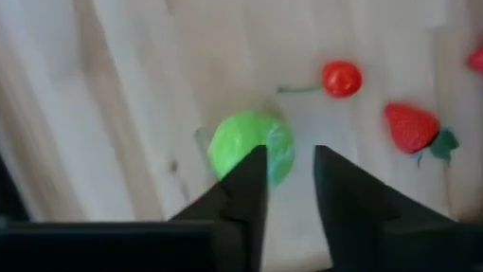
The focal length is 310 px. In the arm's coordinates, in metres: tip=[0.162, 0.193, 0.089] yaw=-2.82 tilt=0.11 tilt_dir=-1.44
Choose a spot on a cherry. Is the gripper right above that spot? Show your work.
Cherry: pixel (343, 78)
Going straight down, the gripper lands at: (281, 100)
Gap right in the picture ≈ 0.037 m
Gap up in the picture ≈ 0.017 m
Picture right, in the arm's axes = (cos(yaw), sin(yaw)) = (cos(-2.82), sin(-2.82)) = (-0.949, -0.316)
Picture up, in the arm's axes = (-sin(yaw), cos(yaw)) = (0.316, -0.949)
Move = gap right * picture right + gap up * picture up = 0.037 * (-0.949, -0.316) + 0.017 * (0.316, -0.949) = (-0.030, -0.028) m
Goal = tip + move = (0.162, 0.193) + (-0.030, -0.028) = (0.132, 0.165) m
Distance to move = sqrt((-0.030)^2 + (-0.028)^2) = 0.041 m
Lined up (within 0.02 m)? 0.041 >= 0.02, so no
